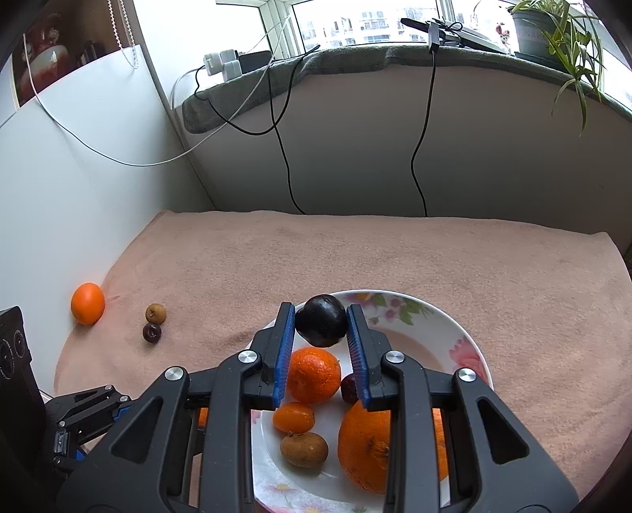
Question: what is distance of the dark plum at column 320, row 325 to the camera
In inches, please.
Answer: Close to 4.3 inches.

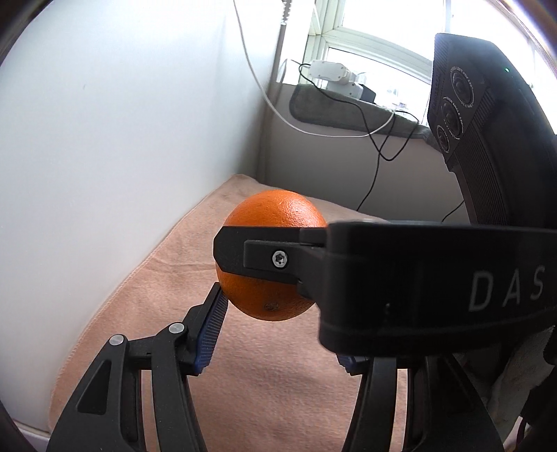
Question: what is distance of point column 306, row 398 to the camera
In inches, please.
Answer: Close to 4.8 inches.

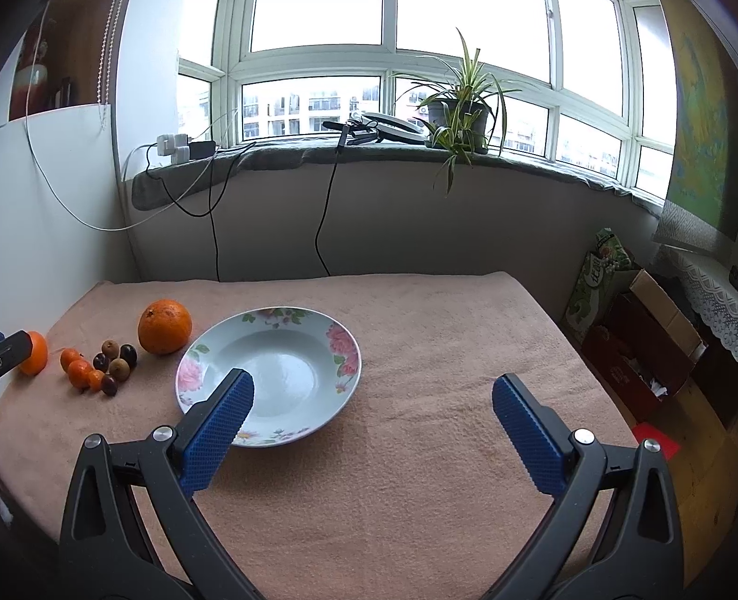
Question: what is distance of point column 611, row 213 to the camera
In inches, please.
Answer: Close to 21.8 inches.

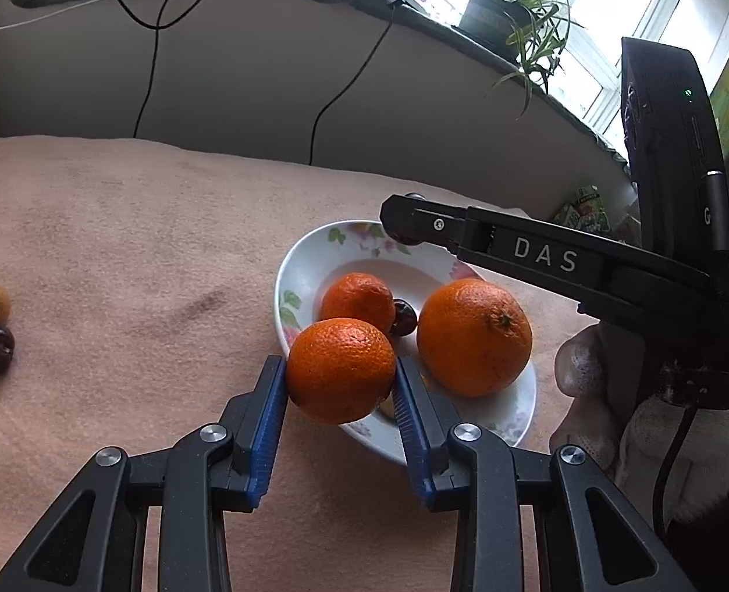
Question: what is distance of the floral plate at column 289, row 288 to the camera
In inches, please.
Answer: Close to 7.3 inches.

